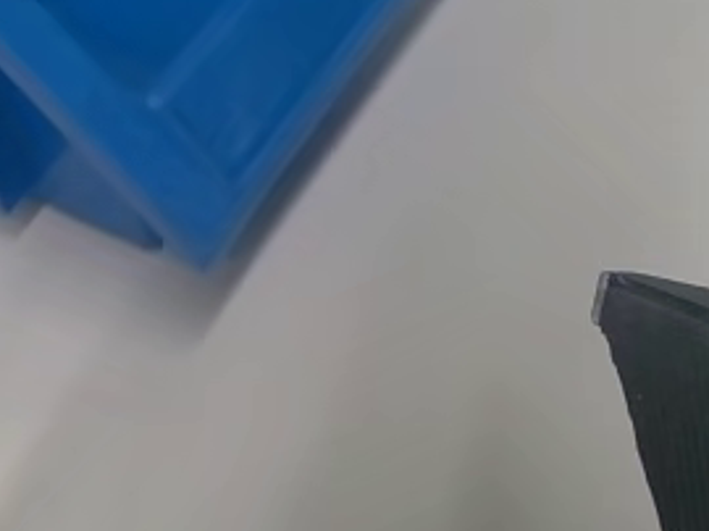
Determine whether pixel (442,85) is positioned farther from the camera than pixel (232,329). yes
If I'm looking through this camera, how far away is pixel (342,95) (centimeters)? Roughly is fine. 22 cm
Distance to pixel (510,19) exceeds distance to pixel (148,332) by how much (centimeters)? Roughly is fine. 4 cm
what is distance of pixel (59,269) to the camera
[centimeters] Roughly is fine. 20 cm
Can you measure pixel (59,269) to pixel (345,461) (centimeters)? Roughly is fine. 7 cm
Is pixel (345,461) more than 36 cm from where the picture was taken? no
